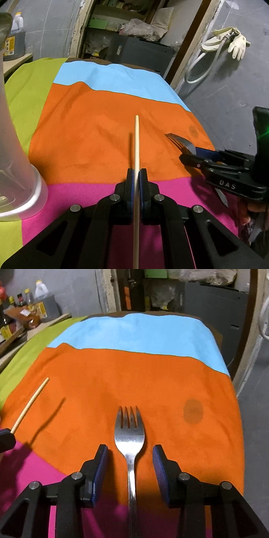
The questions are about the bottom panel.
Operator: Depth comparison between the shiny silver metal fork seen at (129, 439) and the bright striped cloth seen at (153, 376): which is farther?
Robot: bright striped cloth
Operator: in the picture how much farther away the surface at (77, 386) is than the surface at (213, 513)
Answer in inches. Just the number.
Robot: 5.1
Operator: I need to know: is the surface at (163, 353) nearer the camera than the surface at (129, 460) is?
Robot: no
Operator: Depth of the surface at (214, 364) from the viewer (inches)? Just the number.
Robot: 7.6
Operator: If I'm looking through this camera, how far away is the surface at (36, 389) (inches)? Just the number.
Robot: 7.5
Operator: Is distance camera to the surface at (7, 440) smaller than 8.9 inches?
Robot: yes
Operator: how far between the shiny silver metal fork seen at (129, 439) and the bright striped cloth seen at (153, 376)
Answer in inches. Just the number.
Robot: 3.7
